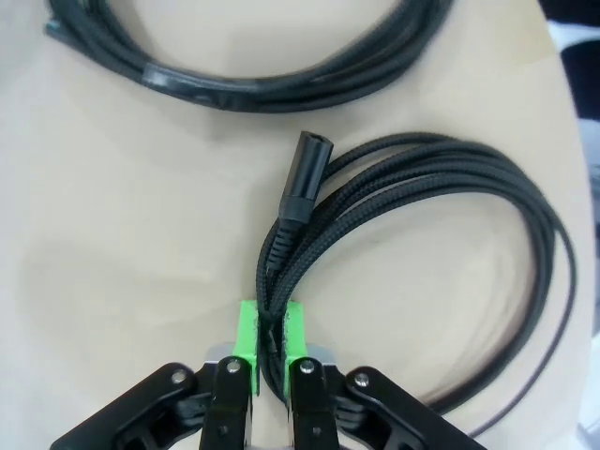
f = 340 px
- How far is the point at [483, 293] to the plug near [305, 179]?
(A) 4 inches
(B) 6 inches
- A
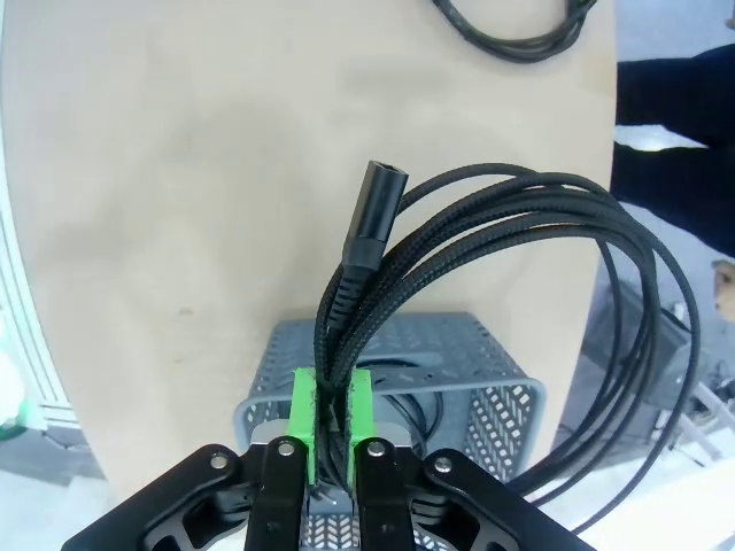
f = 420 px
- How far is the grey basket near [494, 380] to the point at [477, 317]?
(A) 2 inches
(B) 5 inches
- B
